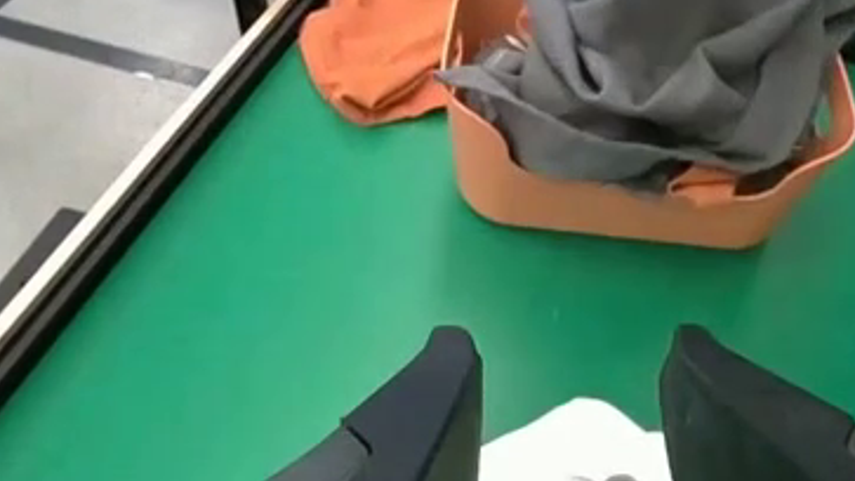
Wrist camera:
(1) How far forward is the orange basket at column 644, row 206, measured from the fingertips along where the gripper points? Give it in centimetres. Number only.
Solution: 40.9
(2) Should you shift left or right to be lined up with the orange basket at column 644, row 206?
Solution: right
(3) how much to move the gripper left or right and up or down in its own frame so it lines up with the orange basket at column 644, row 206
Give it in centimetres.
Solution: right by 9.0, down by 10.7
